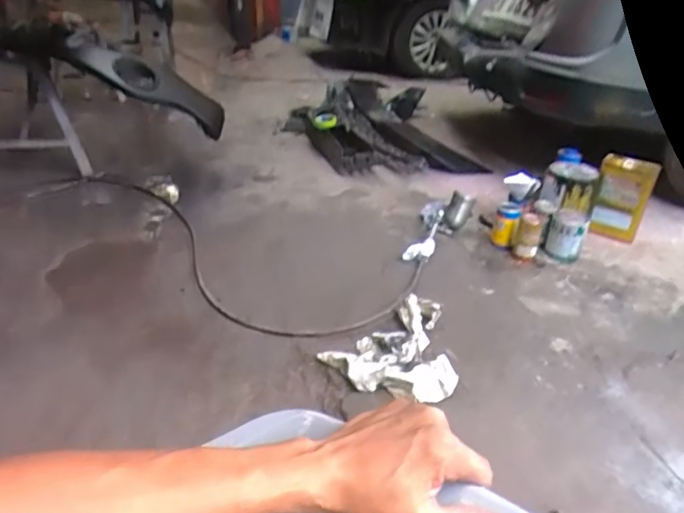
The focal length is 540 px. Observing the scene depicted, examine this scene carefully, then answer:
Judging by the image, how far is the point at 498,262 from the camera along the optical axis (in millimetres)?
1575

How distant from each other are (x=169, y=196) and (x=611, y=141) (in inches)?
64.41

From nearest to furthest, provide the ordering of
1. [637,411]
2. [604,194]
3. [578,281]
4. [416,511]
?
[416,511] → [637,411] → [578,281] → [604,194]

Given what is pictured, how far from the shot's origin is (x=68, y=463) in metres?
0.323

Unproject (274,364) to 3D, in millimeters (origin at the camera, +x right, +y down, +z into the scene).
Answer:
(-160, 255, 1285)

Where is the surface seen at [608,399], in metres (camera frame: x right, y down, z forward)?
(0.552, 0.297, 1.120)

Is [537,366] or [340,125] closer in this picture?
[537,366]

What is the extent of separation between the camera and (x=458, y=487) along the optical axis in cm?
36.6

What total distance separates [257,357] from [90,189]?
4.147 feet

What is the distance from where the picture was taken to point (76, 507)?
0.309 meters

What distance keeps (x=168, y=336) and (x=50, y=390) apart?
0.294 m

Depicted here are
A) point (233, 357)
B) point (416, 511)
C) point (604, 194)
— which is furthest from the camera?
point (604, 194)

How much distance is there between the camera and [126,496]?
0.320 metres

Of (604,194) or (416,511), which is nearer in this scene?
(416,511)

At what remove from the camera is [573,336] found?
1285 mm

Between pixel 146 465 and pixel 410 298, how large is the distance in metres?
1.065

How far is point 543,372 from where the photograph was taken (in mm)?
1180

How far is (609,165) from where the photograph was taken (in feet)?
5.637

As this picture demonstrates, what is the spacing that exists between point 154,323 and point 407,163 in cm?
122.9

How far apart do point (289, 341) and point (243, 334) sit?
0.117 meters

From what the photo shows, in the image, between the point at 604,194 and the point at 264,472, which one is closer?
the point at 264,472

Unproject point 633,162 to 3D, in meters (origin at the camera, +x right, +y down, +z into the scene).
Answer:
(0.911, -0.292, 1.686)

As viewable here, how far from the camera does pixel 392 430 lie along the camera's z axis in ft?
1.233
